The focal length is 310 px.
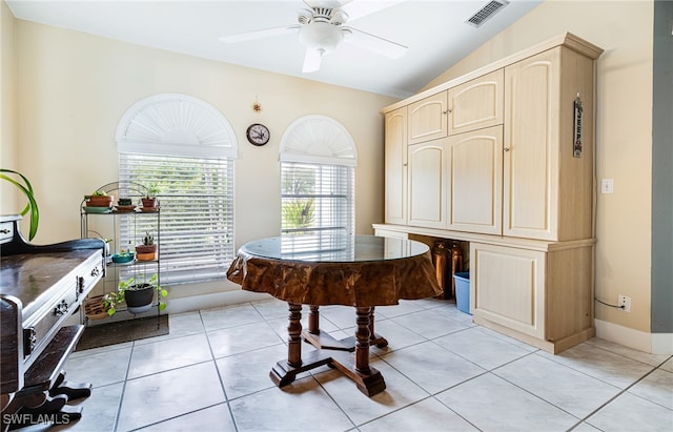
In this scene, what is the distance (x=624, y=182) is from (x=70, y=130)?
15.1 feet

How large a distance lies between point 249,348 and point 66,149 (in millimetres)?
2312

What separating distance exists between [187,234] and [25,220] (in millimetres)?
1220

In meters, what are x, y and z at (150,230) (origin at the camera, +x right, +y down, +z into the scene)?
(-1.81, 0.14, 3.08)

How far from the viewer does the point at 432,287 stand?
169 cm

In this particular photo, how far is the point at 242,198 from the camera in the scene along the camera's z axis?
3445 millimetres

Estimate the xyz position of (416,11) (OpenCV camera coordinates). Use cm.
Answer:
(73, -187, 288)

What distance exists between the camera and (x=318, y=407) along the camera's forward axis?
1746 mm

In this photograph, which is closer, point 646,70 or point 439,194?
point 646,70

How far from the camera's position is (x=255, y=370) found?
6.94 feet

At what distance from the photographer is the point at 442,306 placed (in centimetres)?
346

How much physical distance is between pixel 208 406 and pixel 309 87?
10.9ft

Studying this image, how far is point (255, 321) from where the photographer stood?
2992 millimetres

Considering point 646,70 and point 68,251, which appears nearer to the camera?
point 68,251

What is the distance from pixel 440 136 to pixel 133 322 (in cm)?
355

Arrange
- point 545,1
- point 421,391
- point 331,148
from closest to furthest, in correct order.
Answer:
point 421,391, point 545,1, point 331,148

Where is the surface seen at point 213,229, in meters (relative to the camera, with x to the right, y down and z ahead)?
(-1.30, 0.15, 3.34)

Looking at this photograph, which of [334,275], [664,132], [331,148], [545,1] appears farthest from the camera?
[331,148]

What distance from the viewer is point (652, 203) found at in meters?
2.37

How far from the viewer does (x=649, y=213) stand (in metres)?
2.39

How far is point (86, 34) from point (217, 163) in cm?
150

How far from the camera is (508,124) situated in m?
2.72
